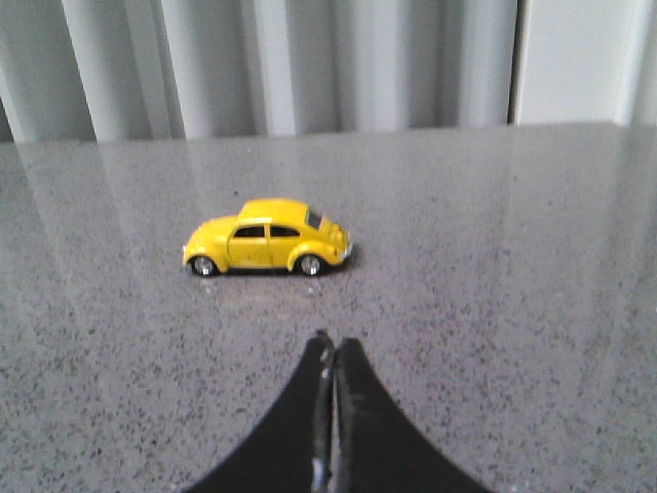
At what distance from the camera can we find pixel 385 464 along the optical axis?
0.068 meters

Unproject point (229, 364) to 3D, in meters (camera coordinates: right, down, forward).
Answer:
(-0.050, 0.063, 0.247)

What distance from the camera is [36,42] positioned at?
2.145 feet

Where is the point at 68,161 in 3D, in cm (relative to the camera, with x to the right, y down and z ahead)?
(-30.7, -8.6, 59.1)

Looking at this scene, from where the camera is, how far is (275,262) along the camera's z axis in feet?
1.055

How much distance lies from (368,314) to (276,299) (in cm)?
5.7

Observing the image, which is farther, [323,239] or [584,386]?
[323,239]

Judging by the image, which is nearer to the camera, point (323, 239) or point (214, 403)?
point (214, 403)

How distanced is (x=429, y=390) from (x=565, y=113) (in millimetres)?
507

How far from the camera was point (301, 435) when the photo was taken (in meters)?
0.075

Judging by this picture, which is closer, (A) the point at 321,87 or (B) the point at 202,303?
(B) the point at 202,303

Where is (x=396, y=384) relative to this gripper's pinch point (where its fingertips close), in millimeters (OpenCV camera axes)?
(29, 36, 110)

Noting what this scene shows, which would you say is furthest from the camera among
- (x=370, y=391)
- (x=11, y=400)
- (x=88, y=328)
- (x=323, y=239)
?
(x=323, y=239)

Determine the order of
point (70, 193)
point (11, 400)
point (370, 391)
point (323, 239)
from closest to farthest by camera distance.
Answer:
point (370, 391) → point (11, 400) → point (323, 239) → point (70, 193)

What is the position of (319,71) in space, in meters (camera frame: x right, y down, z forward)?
(-0.015, -0.206, 0.632)

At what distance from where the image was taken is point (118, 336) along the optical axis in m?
0.274

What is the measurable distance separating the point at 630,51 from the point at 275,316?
1.736 feet

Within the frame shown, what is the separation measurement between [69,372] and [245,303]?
9.6cm

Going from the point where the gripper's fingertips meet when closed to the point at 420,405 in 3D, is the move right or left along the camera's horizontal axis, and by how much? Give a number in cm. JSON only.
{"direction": "right", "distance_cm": 3.7}

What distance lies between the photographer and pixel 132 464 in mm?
197

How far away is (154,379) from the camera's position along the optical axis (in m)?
0.241

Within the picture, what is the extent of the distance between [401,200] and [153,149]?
0.347 m

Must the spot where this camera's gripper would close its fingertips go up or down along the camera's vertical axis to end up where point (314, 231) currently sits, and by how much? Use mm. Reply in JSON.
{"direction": "up", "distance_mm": 34}

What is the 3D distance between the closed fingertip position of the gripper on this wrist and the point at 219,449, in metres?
0.110

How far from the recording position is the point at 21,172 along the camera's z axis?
0.562 meters

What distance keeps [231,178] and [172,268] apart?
185mm

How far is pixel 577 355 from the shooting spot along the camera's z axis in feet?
0.781
